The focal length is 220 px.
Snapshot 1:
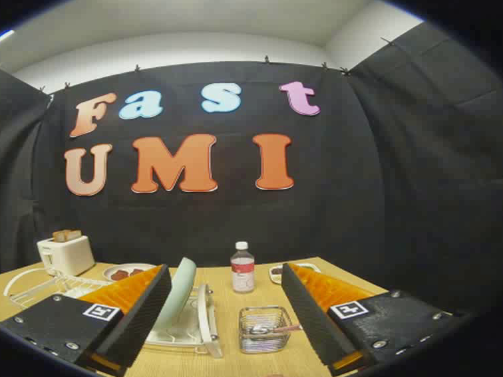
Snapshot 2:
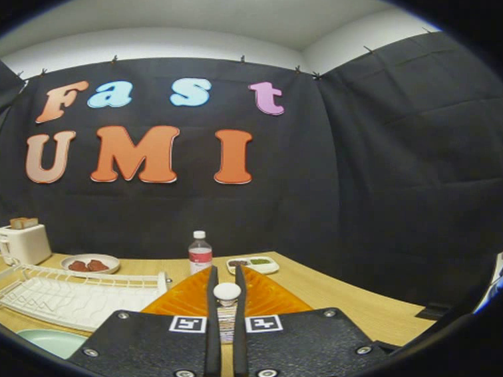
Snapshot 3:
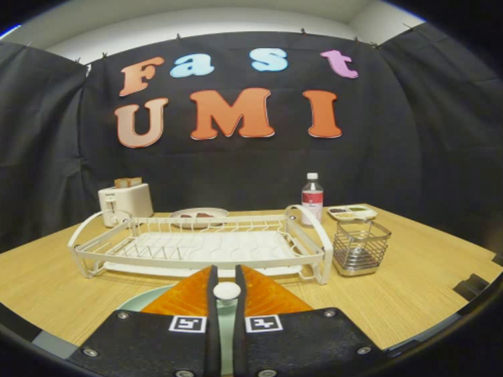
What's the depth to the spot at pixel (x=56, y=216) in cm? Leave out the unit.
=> 71.4
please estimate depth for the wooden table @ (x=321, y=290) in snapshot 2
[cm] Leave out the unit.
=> 50.6
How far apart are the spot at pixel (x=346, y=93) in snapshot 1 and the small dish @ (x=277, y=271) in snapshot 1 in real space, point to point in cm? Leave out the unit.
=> 101.7
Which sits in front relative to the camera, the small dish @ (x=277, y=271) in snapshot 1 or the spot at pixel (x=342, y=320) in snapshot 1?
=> spot at pixel (x=342, y=320) in snapshot 1
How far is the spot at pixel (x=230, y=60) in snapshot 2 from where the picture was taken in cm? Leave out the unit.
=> 92.1
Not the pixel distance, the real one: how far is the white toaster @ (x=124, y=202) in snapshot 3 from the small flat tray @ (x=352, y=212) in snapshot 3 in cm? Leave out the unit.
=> 76.0
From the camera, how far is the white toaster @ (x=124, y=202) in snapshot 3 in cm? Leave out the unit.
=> 59.1
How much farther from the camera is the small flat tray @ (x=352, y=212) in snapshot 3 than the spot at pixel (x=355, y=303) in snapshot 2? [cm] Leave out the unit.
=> 30.2
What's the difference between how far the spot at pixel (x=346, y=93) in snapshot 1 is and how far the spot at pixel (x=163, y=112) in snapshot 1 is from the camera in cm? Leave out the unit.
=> 17.0
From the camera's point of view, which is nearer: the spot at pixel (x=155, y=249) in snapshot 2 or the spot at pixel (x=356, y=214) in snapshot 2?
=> spot at pixel (x=155, y=249) in snapshot 2
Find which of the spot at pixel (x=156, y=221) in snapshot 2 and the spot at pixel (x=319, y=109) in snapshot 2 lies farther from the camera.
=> spot at pixel (x=319, y=109) in snapshot 2
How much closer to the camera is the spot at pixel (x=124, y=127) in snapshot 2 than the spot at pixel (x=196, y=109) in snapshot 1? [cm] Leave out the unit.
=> 10.7
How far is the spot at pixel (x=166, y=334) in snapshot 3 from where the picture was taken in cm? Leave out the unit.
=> 5.5
